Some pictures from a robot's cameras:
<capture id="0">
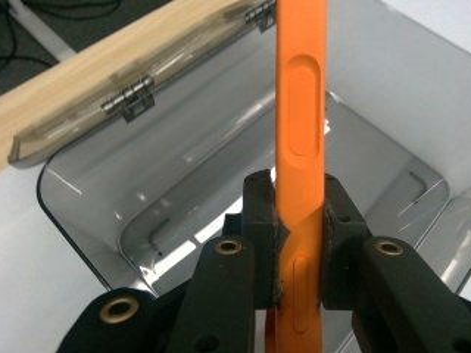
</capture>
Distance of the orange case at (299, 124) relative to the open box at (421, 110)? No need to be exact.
20 cm.
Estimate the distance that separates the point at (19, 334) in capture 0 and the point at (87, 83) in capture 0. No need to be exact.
23 cm.
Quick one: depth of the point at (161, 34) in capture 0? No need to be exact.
36 cm.
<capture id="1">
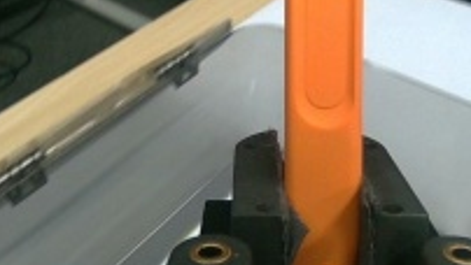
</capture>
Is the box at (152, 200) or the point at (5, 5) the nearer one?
The box at (152, 200).
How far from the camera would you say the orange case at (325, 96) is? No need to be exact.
8 cm.
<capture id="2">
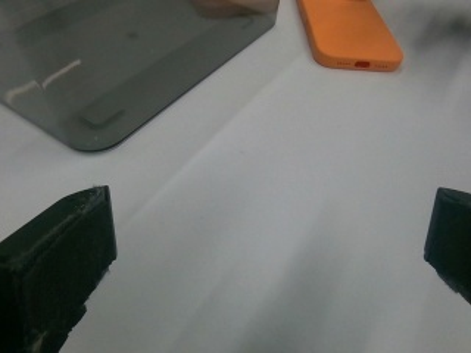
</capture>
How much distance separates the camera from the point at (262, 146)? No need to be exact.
20 cm.
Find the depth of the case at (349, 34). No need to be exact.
28 cm.
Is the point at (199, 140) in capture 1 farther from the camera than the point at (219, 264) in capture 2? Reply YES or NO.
YES.
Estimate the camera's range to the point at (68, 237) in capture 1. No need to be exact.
32 cm.
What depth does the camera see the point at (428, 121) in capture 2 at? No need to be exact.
23 cm.
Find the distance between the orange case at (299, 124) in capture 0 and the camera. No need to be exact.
8 cm.
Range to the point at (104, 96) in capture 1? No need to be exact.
45 cm.
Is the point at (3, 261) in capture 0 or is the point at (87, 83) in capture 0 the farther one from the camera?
The point at (87, 83) in capture 0.
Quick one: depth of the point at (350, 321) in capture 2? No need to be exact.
14 cm.
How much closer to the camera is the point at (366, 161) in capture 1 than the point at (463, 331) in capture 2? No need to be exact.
5 cm.
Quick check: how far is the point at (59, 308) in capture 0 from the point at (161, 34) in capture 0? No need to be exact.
28 cm.
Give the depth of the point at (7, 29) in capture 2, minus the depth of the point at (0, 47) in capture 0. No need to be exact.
-122 cm.
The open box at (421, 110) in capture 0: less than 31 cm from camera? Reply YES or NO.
YES.
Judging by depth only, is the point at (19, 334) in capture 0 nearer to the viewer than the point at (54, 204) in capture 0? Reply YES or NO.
NO.
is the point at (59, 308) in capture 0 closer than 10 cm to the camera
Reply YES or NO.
NO.
